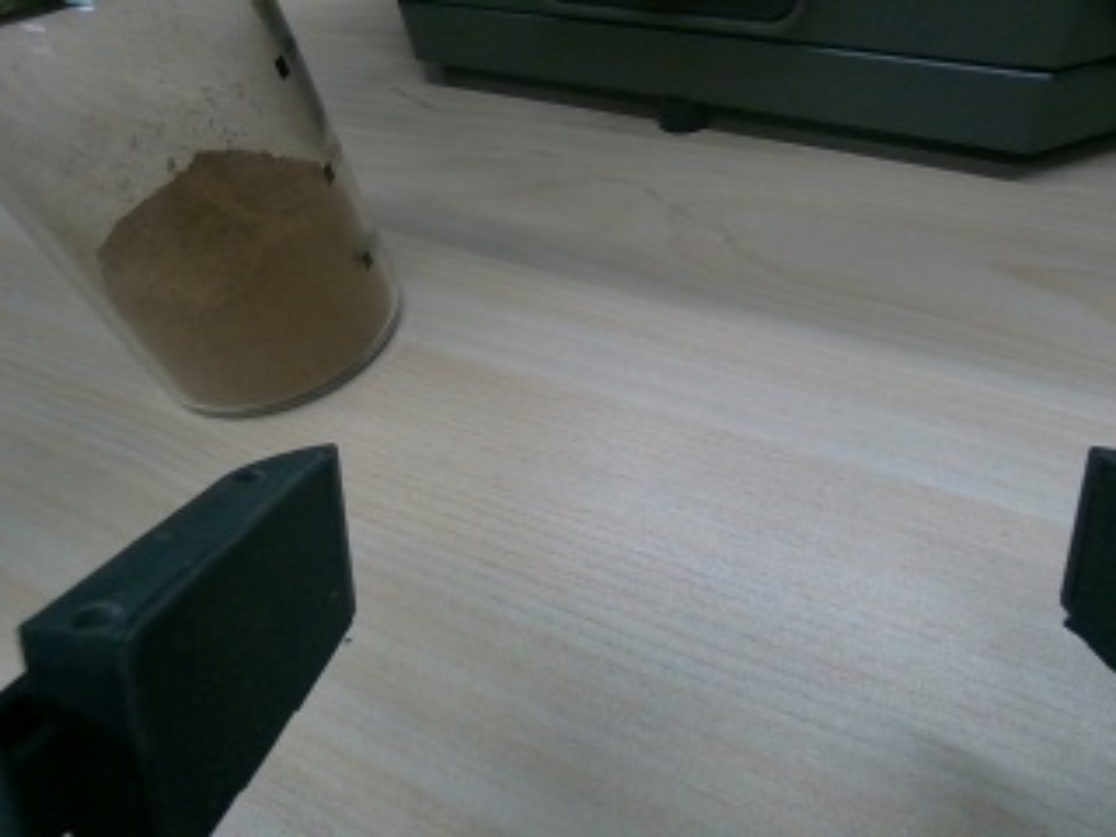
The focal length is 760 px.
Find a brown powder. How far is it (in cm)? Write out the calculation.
Location: (249, 298)
Edges: (177, 178), (330, 382)
Span in pixels = sqrt((330 - 177)^2 + (382 - 178)^2) = 255 px
True span ≈ 6.7 cm
Distance = focal length * true span / span in pixels = 760 * 6.7 / 255 = 20.0 cm
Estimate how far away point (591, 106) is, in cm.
35.3
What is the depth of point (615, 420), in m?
0.209
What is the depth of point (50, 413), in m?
0.235
